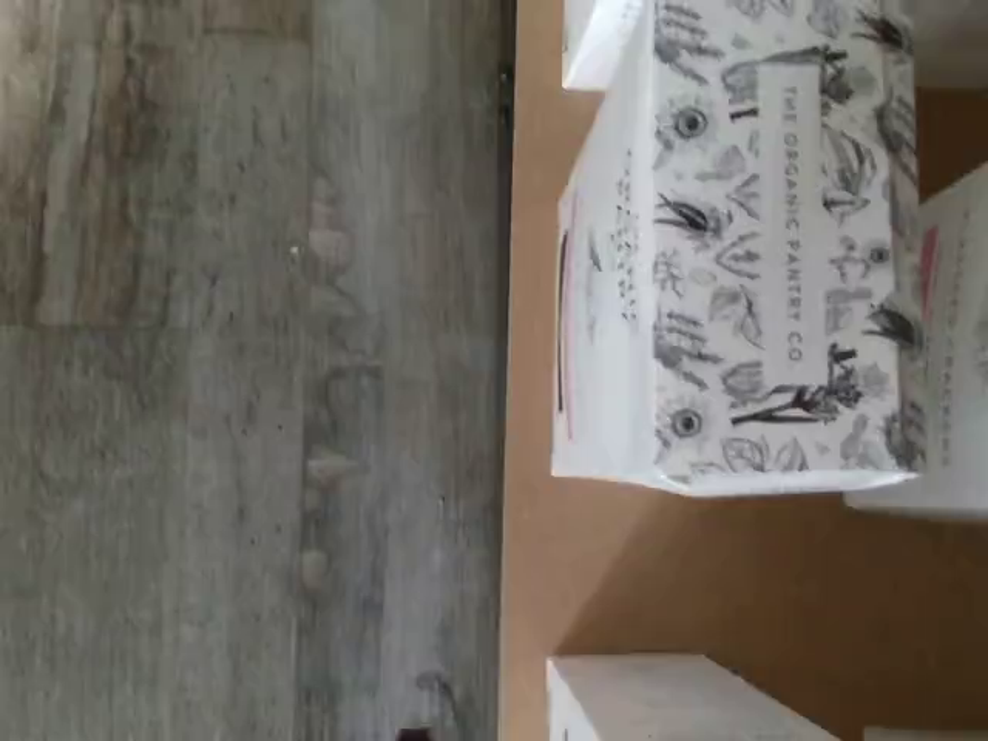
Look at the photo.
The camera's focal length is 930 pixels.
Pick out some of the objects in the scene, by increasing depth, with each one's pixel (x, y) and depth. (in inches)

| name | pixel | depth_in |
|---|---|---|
| white patterned box | [740, 281] | 8.4 |
| white patterned box | [636, 697] | 11.9 |
| white patterned box | [954, 263] | 12.9 |
| white patterned box | [596, 31] | 14.0 |

